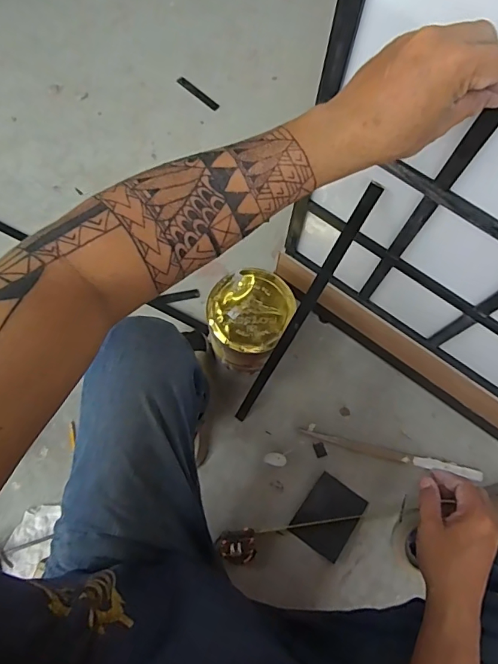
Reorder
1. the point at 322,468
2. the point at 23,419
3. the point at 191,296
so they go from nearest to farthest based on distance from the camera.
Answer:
the point at 23,419
the point at 322,468
the point at 191,296

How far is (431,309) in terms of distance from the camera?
778 mm

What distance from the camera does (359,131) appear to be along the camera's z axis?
1.123 feet

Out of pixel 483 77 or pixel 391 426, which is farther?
pixel 391 426

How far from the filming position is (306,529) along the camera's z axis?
2.991ft

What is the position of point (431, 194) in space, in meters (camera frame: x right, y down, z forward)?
(0.207, -0.155, 0.516)

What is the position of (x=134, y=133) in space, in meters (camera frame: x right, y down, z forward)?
(-0.305, -0.532, 1.220)

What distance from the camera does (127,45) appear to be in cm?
123.5

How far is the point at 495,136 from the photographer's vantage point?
41.8 cm

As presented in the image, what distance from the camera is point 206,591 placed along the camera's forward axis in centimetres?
43.9

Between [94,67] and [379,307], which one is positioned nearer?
[379,307]

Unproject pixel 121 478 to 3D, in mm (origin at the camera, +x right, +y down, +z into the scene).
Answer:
(-135, 155, 483)

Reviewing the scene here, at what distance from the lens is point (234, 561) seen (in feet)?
2.85

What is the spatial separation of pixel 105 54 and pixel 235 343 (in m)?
0.94

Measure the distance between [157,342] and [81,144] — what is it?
93.7 cm

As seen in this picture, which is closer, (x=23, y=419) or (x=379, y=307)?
(x=23, y=419)

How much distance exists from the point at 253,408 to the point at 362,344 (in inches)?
11.23

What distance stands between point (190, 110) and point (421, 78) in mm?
1030

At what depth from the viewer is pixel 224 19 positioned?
1269 mm

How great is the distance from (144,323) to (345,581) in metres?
0.70

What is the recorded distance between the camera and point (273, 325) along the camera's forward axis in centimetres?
83.5

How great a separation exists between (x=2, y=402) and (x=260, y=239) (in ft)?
2.88

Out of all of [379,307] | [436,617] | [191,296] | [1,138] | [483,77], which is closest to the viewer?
[483,77]
